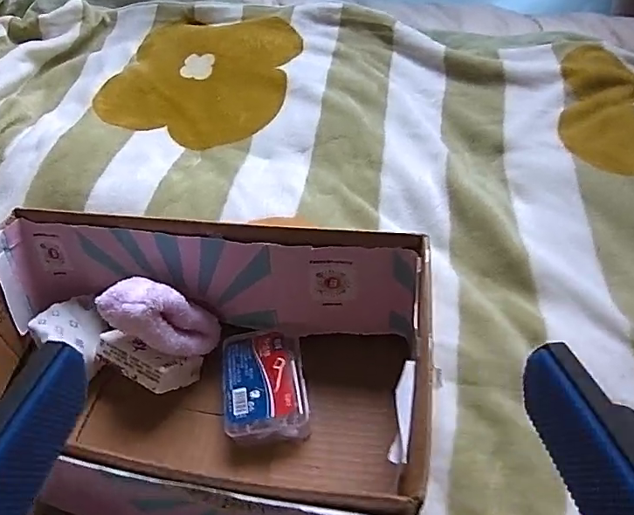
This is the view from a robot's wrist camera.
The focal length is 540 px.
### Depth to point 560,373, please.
9.7 centimetres.

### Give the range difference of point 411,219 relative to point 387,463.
14.3 centimetres farther.

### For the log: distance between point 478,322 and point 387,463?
12.2 centimetres

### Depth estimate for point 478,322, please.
I'd say 37.0 centimetres.

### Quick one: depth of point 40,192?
About 46.3 centimetres.

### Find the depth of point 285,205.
That's 45.7 centimetres.

